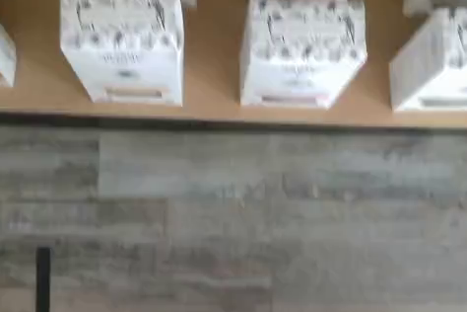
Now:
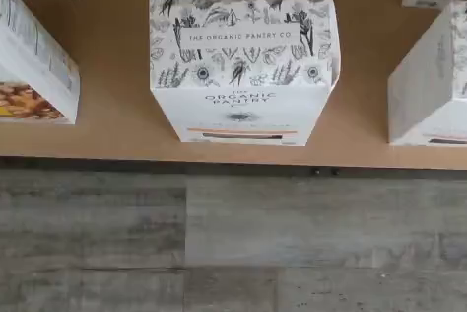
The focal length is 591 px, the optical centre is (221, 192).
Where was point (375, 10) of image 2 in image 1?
[233, 11]
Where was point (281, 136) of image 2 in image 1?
[161, 94]
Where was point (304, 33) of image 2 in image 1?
[159, 14]
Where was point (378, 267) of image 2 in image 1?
[239, 197]
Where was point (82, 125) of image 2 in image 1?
[18, 87]
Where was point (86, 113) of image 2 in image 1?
[21, 79]
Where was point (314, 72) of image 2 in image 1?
[167, 41]
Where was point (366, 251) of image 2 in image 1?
[231, 186]
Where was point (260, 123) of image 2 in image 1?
[141, 80]
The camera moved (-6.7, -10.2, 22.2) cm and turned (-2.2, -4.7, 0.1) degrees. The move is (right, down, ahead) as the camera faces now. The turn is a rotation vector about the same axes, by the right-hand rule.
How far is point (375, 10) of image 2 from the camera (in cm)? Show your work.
Match in image 1: (233, 11)
Lens distortion: small
Corrected for the turn = (233, 11) rotated by (2.2, 4.7, -0.1) degrees = (282, -15)
Disparity in x = 282 - 375 = -93 px
Pixels from centre = 282 - 221 = 61 px
Depth = (focal length * move right - pixels from centre * move ahead) / disparity = (591 * (-6.7) - 61 * 22.2) / (-93) = (-3959.7 - 1354.2) / (-93) = -5313.9 / (-93) = 57.1 cm
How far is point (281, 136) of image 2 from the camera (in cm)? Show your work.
Match in image 1: (161, 94)
Lens distortion: small
Corrected for the turn = (161, 94) rotated by (2.2, 4.7, -0.1) degrees = (209, 71)
Disparity in x = 209 - 281 = -72 px
Pixels from centre = 209 - 221 = -12 px
Depth = (focal length * move right - pixels from centre * move ahead) / disparity = (591 * (-6.7) - (-12) * 22.2) / (-72) = (-3959.7 - (-266.4)) / (-72) = -3693.3 / (-72) = 51.3 cm
